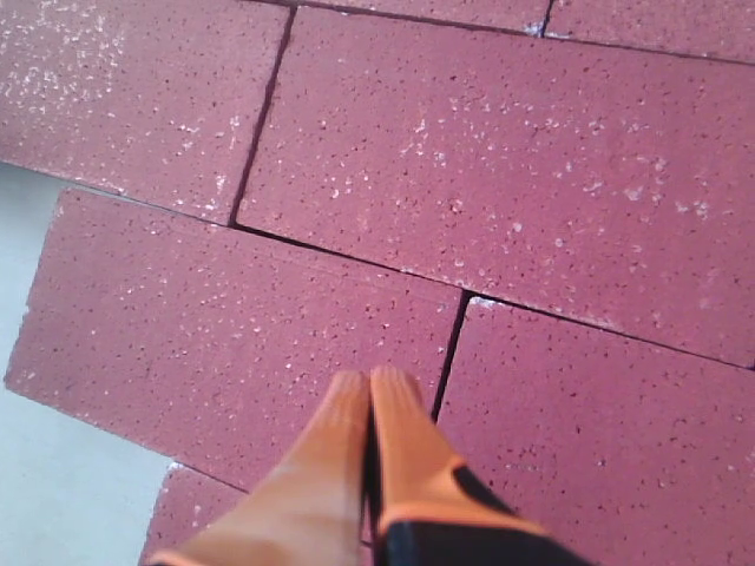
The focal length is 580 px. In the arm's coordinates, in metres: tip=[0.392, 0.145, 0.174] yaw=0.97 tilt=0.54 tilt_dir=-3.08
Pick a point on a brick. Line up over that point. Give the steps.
Brick: at (562, 177)
Where the gripper would land: (482, 352)
Gap right in the picture ≈ 0.032 m
Gap up in the picture ≈ 0.077 m
Picture right, in the arm's axes = (cos(yaw), sin(yaw)) = (cos(0.97), sin(0.97)) = (0.565, 0.825)
Picture up, in the arm's axes = (-sin(yaw), cos(yaw)) = (-0.825, 0.565)
Move = gap right × picture right + gap up × picture up = 0.032 × (0.565, 0.825) + 0.077 × (-0.825, 0.565) = (-0.045, 0.070) m
Goal = tip + move = (0.392, 0.145) + (-0.045, 0.070) = (0.347, 0.215) m
Distance to move = √((-0.045)² + 0.070²) = 0.083 m
Lined up already (within 0.02 m)? 0.083 ≥ 0.02, so no
